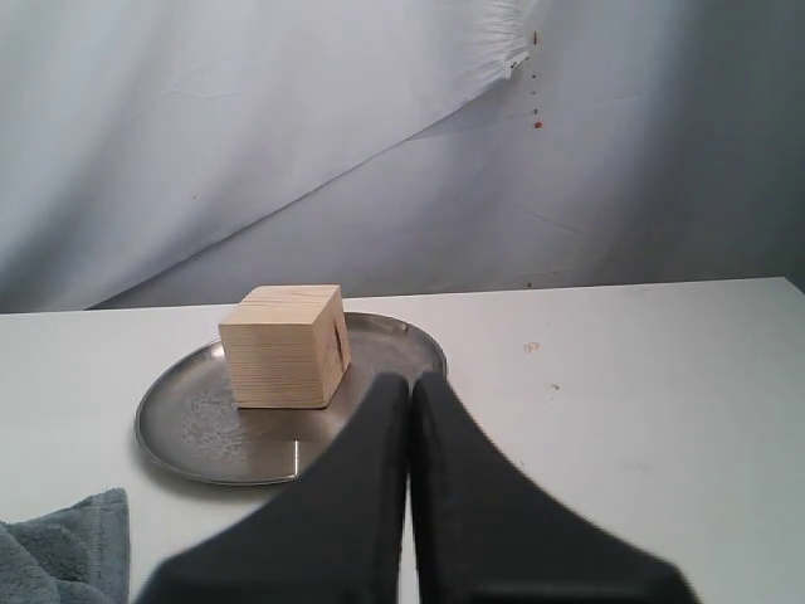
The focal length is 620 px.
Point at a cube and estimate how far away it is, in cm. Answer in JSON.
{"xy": [283, 347], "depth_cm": 49.1}
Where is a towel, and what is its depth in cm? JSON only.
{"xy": [63, 553], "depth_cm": 32.8}
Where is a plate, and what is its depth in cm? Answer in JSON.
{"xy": [195, 423], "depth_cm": 50.7}
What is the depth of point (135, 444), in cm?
49.6
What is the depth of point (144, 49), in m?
0.85
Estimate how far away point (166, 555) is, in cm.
38.5
